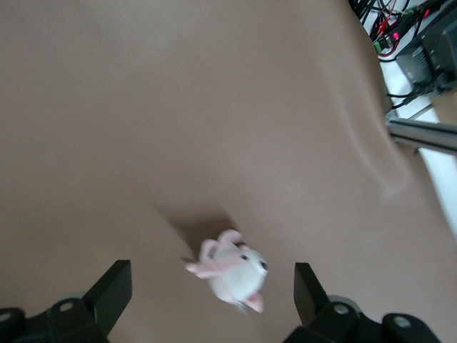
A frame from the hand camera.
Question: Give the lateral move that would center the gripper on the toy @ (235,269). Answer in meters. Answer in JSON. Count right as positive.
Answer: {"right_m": 0.020}

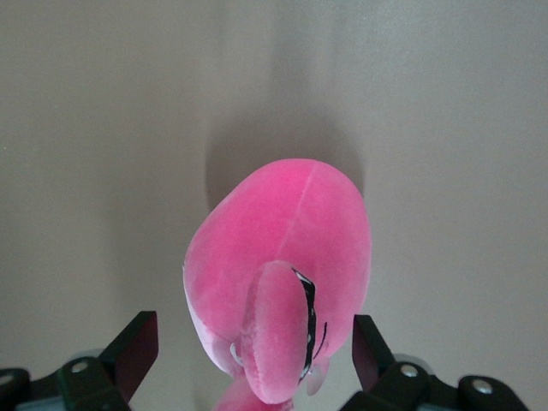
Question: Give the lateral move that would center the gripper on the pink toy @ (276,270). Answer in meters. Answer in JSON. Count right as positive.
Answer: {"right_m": 0.011}

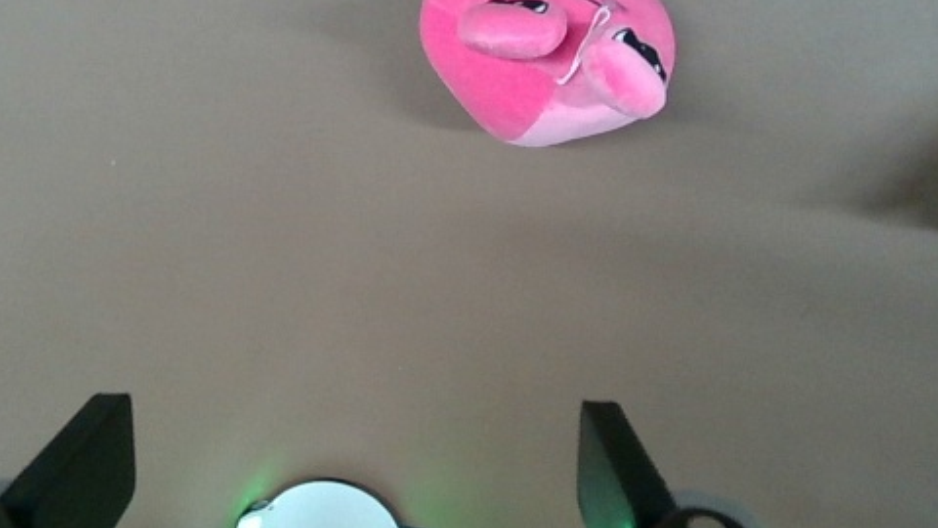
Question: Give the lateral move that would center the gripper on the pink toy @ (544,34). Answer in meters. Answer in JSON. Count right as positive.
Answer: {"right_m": 0.089}

